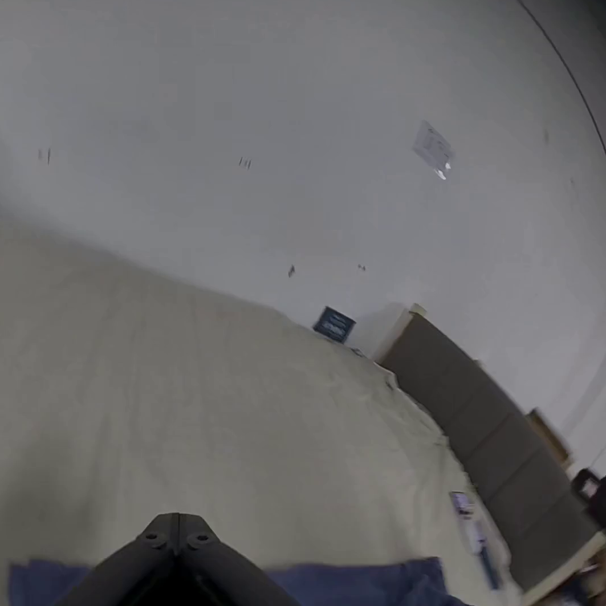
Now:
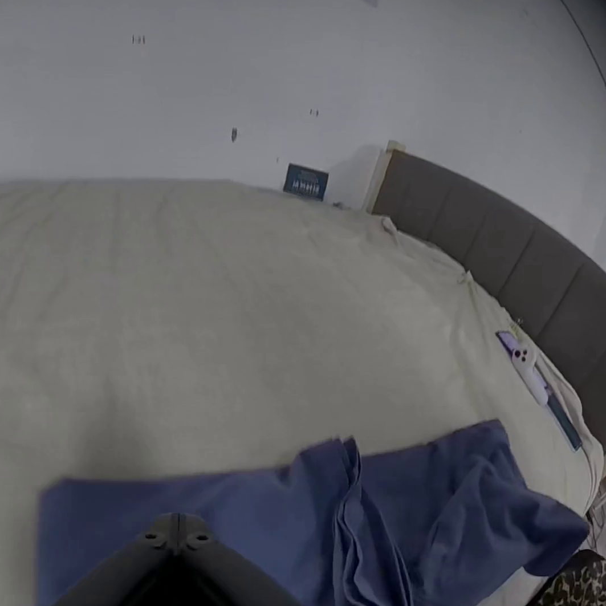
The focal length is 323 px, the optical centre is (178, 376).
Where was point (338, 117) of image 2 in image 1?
[379, 275]
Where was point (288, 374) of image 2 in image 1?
[314, 514]
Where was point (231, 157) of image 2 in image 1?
[282, 288]
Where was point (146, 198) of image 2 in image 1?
[217, 317]
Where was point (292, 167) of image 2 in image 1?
[327, 310]
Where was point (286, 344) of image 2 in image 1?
[314, 492]
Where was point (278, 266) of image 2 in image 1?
[311, 421]
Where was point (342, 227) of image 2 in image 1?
[355, 380]
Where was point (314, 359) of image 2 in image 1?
[329, 505]
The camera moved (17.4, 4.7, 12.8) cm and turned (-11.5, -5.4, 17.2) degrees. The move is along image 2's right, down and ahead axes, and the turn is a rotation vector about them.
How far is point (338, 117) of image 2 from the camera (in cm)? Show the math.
In image 1: (379, 275)
Lens distortion: too large to triangulate
Estimated depth: about 81.0 cm
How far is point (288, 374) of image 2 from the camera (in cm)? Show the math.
In image 1: (314, 514)
Lens distortion: too large to triangulate
Estimated depth: about 29.6 cm
